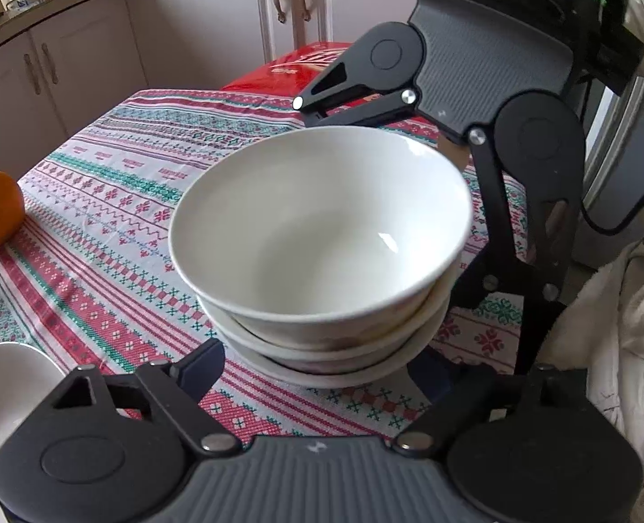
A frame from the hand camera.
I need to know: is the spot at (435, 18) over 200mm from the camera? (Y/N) N
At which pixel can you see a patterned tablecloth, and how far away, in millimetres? (110, 233), 242mm
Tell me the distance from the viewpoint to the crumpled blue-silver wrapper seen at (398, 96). I can't spot any crumpled blue-silver wrapper.
